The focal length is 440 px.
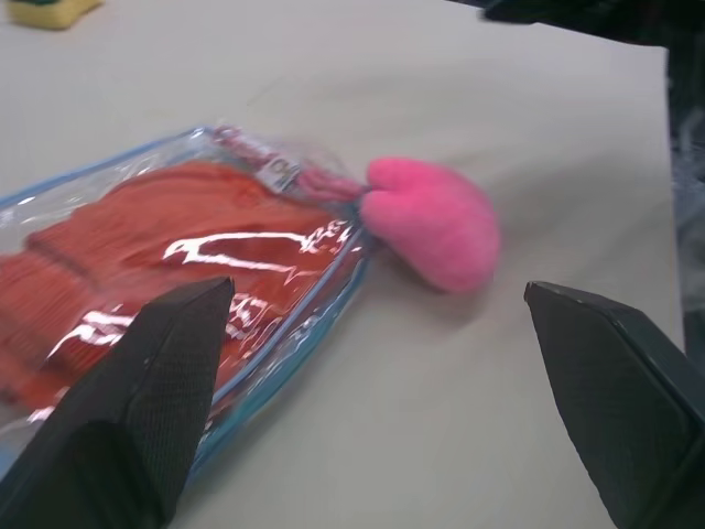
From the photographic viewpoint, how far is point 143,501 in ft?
0.20

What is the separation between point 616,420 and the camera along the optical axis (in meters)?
0.07

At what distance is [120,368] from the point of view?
62mm

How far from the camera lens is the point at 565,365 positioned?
8.5 cm

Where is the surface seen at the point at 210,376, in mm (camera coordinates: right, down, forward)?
(-28, 22, 86)

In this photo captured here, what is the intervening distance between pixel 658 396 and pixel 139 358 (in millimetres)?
75

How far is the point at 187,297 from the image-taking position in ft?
0.26

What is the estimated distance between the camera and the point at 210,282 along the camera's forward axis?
9.3 centimetres

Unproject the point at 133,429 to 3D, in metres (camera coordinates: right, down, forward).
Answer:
(-0.029, 0.022, 0.057)

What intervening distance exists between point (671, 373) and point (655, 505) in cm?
1.9

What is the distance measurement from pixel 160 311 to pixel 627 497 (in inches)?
3.21

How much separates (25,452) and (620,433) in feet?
0.28

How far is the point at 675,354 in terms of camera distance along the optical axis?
0.07 meters

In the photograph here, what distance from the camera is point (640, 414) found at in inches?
2.54

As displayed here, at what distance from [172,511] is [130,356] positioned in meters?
0.03

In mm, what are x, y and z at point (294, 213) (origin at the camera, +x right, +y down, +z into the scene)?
(-32, -30, 243)

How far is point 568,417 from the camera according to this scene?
8.3 centimetres
